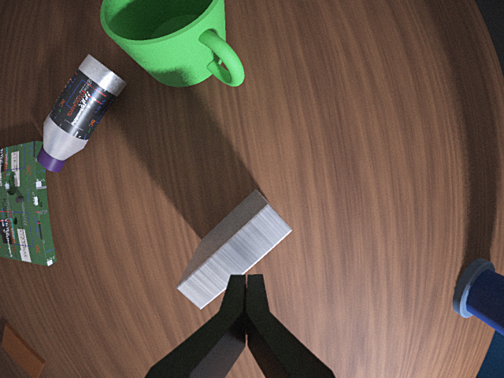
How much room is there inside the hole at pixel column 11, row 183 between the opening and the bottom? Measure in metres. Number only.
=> 0.007
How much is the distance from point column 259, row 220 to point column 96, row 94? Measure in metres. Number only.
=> 0.168
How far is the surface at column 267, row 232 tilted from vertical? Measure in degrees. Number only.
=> 90
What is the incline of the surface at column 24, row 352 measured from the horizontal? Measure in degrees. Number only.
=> 1
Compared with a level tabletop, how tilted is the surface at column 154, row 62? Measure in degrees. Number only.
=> 89
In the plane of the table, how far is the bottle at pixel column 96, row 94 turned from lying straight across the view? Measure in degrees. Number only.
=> 51
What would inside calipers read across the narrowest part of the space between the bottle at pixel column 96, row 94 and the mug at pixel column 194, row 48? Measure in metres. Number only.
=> 0.020
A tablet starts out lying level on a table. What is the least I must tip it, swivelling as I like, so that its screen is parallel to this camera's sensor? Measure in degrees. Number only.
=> 5
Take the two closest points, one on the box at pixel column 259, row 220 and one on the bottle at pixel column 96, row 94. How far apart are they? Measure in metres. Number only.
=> 0.140
